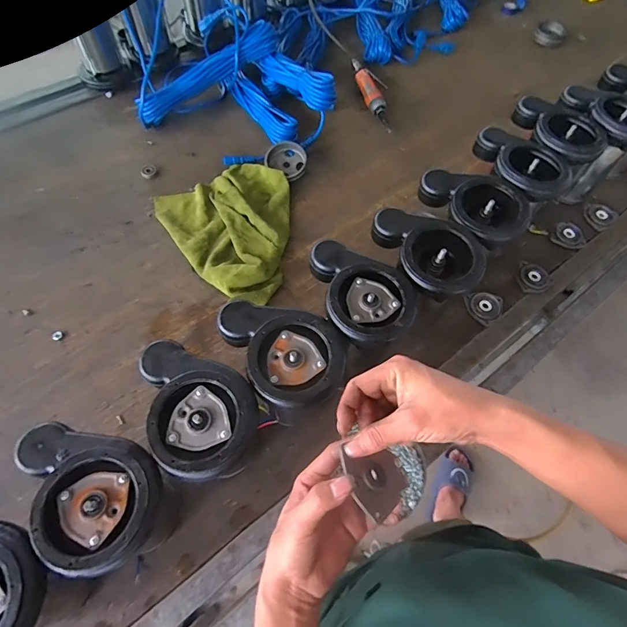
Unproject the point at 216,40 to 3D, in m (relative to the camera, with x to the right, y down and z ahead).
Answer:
(-0.266, -0.747, 1.089)

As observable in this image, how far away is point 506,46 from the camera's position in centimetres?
115.6

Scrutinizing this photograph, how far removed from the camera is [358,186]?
0.87m

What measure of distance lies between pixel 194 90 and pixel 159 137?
5.56 inches

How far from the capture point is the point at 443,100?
1022 mm

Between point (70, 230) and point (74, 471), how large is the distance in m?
0.54

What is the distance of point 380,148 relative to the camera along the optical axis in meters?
0.93

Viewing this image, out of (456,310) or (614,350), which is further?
(614,350)

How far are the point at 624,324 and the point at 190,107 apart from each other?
1.90 meters

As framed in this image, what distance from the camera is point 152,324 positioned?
0.69 metres

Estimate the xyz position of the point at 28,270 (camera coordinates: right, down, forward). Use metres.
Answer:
(-0.524, -0.079, 0.733)

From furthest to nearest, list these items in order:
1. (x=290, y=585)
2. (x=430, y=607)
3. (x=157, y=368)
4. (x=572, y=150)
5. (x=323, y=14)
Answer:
(x=323, y=14)
(x=572, y=150)
(x=157, y=368)
(x=290, y=585)
(x=430, y=607)

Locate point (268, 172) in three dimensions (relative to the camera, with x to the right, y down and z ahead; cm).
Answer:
(-9.4, -29.7, 83.9)

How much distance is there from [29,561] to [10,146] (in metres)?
0.91

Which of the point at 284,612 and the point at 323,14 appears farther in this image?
the point at 323,14

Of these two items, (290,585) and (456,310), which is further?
(456,310)

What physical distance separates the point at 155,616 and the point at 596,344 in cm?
179.4

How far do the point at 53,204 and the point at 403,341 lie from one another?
743 millimetres

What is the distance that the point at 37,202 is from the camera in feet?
2.65

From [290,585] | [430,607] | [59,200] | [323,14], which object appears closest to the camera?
[430,607]

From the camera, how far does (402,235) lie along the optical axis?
0.57m

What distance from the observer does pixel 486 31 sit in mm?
1196

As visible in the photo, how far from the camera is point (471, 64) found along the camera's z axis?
1.11 meters
